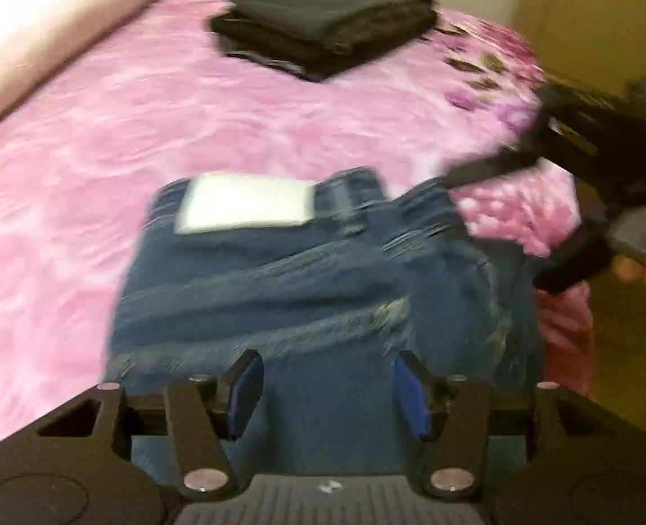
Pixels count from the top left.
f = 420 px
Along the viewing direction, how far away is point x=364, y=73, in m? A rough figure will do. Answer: 0.55 m
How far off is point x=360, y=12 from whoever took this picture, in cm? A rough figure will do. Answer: 54 cm
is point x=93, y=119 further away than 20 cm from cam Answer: yes
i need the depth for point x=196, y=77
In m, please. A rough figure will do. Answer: 0.54 m
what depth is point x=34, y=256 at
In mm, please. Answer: 342 mm
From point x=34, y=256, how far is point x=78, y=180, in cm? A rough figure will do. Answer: 11 cm
